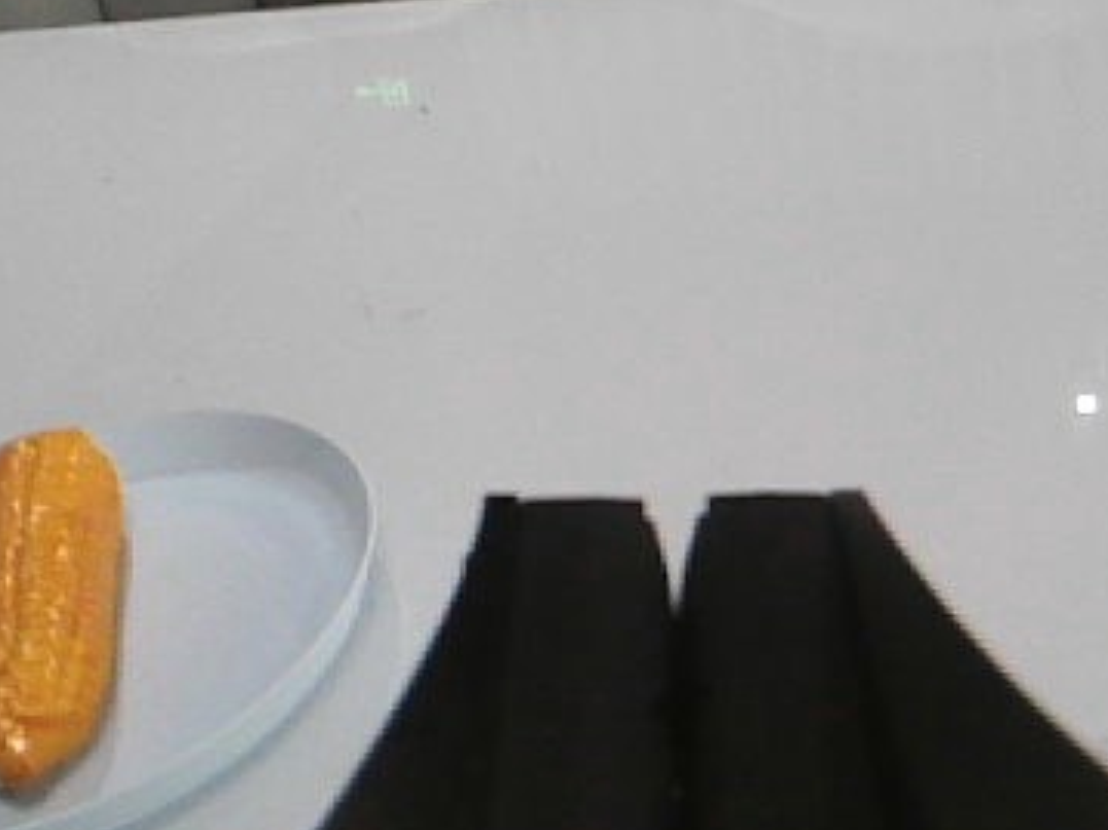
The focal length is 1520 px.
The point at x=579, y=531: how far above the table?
Its height is 23.0cm.
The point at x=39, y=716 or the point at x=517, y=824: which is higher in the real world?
The point at x=517, y=824 is higher.
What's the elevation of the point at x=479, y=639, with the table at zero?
Its height is 23.3cm.
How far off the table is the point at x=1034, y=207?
It's 0.0cm up.
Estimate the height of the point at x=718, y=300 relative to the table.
Its height is 0.0cm.
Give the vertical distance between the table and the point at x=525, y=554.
Its height is 23.1cm.
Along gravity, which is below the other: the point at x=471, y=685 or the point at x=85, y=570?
The point at x=85, y=570 is lower.
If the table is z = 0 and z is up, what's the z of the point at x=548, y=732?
It's 23.3cm up.
